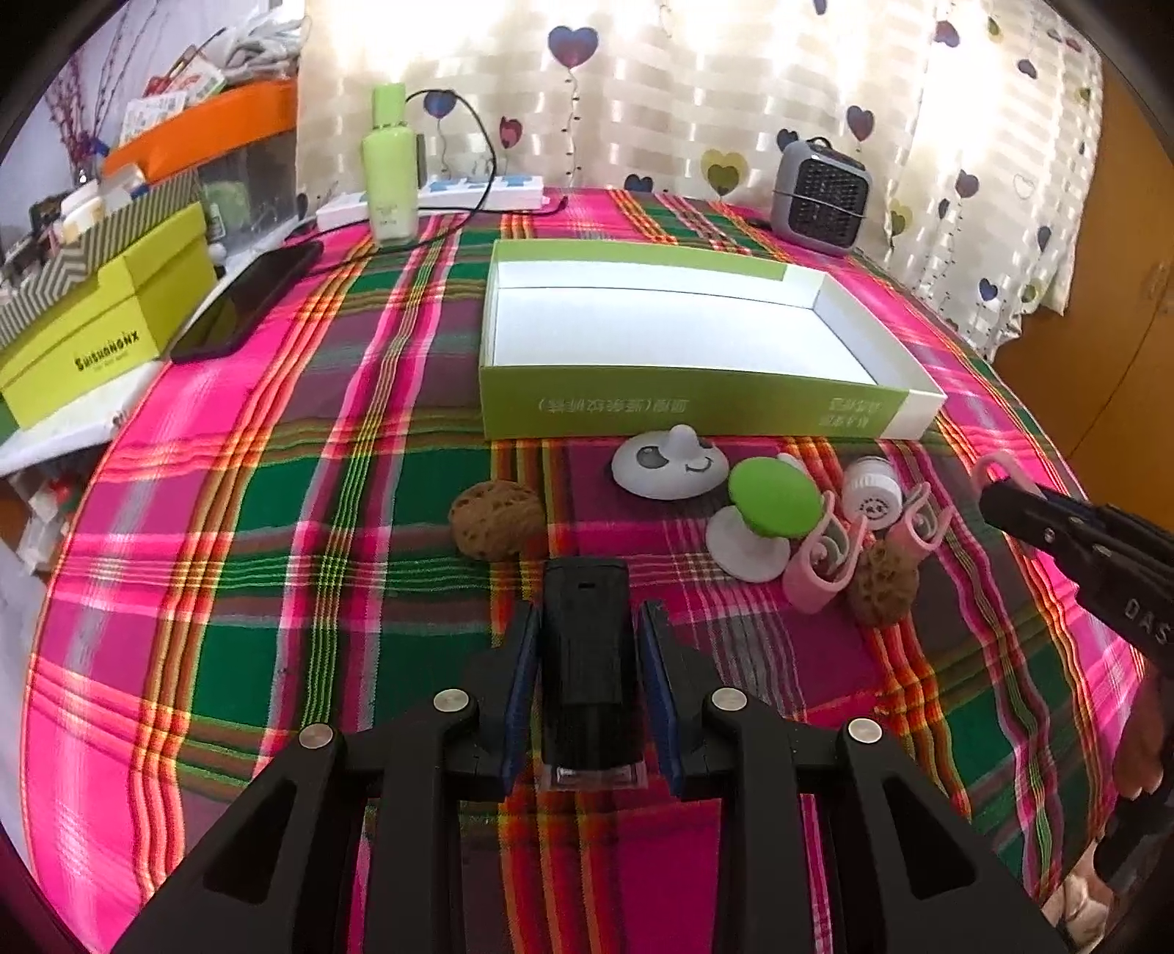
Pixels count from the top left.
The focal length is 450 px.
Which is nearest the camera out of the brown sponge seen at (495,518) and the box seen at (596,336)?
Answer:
brown sponge
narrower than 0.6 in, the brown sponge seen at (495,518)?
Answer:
No.
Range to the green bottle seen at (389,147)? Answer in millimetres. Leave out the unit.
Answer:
256
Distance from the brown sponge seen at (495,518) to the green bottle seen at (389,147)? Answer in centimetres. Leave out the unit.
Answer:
34.0
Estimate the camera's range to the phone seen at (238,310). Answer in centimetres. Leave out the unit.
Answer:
23.8
